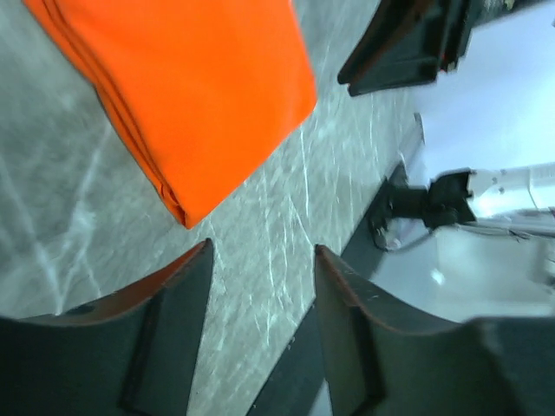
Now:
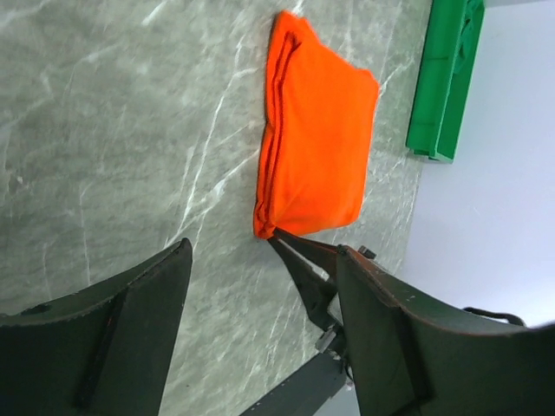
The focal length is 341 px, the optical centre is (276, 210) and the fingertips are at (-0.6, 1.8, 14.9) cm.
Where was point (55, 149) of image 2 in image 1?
out of view
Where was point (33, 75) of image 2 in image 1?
out of view
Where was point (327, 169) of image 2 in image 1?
[231, 82]
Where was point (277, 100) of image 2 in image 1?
[75, 43]
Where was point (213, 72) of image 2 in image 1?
out of view
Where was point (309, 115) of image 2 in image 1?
[152, 28]
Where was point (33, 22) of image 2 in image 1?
out of view
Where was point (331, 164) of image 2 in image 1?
[234, 69]
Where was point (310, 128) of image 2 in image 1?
[167, 45]
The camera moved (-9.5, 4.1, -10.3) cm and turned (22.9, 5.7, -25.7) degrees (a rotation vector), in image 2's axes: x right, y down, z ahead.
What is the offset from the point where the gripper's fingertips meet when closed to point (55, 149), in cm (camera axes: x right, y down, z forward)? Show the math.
Same point in image 1: out of view, so can't triangulate
Depth ≈ 18.1 cm
Right of the camera ≈ -11.9 cm
Down from the camera ≈ -3.3 cm
From the fingertips = (right, down, depth) - fingertips = (-11.9, -3.3, 18.1) - (-0.6, 1.8, 14.9) = (-11.3, -5.1, 3.2) cm
If I closed now, would that point be between the fingertips? no
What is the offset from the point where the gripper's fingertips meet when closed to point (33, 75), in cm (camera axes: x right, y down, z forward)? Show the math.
Same point in image 1: out of view, so can't triangulate
Depth ≈ 16.6 cm
Right of the camera ≈ -12.0 cm
Down from the camera ≈ -6.7 cm
From the fingertips = (right, down, depth) - fingertips = (-12.0, -6.7, 16.6) - (-0.6, 1.8, 14.9) = (-11.4, -8.5, 1.7) cm
If I closed now, would that point be between the fingertips? no
